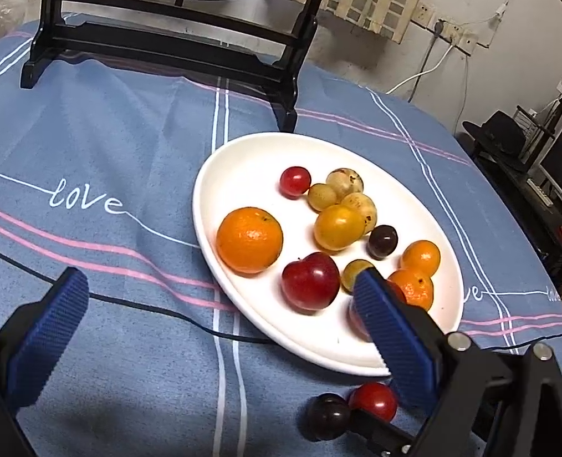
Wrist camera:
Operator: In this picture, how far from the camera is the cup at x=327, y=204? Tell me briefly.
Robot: The camera can't see the cup from here.
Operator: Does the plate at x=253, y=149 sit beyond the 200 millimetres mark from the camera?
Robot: yes
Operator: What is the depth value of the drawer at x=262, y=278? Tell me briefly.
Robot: I'd need a view that shows the drawer, and this one doesn't.
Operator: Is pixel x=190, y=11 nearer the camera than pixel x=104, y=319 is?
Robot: no
